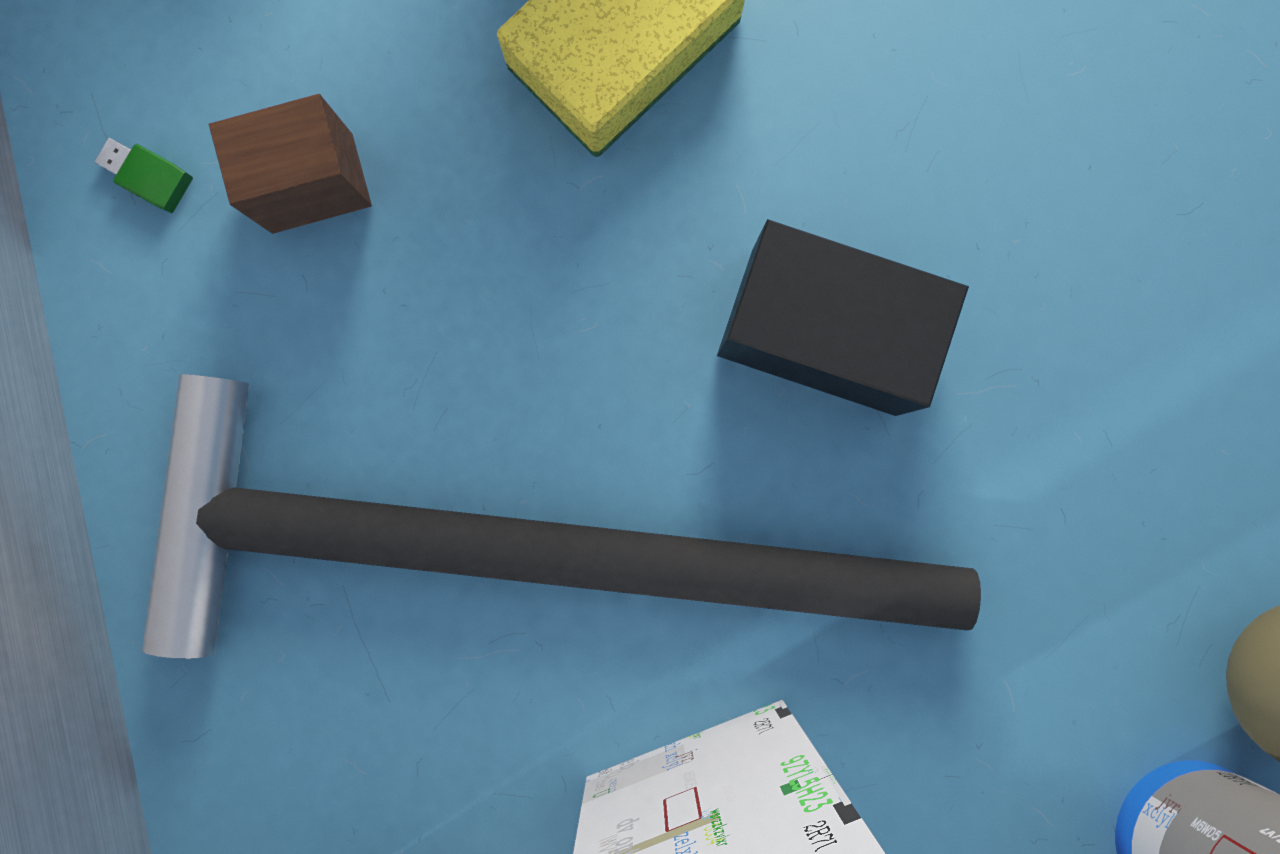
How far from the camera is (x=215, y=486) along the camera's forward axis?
1.384 feet

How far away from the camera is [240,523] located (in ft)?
1.372

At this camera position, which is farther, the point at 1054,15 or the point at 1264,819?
the point at 1054,15

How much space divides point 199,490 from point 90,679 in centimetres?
8.6

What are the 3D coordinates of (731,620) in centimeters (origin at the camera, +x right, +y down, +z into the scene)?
(3.8, 8.0, 44.2)

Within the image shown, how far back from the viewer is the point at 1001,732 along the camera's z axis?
439mm

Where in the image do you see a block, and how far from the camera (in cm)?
(290, 164), 40.3 cm

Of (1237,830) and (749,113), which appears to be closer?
(1237,830)

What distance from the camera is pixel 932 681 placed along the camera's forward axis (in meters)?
0.440

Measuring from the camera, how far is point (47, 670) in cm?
39.3

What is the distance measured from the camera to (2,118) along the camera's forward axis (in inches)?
17.70

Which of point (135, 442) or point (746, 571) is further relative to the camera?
point (135, 442)

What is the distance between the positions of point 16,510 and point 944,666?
366 millimetres

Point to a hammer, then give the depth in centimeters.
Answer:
[482, 546], 41.8 centimeters

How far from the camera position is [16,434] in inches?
16.04

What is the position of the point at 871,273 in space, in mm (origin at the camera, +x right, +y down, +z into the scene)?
(85, -57, 395)

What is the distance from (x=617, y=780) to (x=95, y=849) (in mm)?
196

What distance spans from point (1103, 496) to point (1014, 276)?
0.099 metres

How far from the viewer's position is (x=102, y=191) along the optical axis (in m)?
0.451
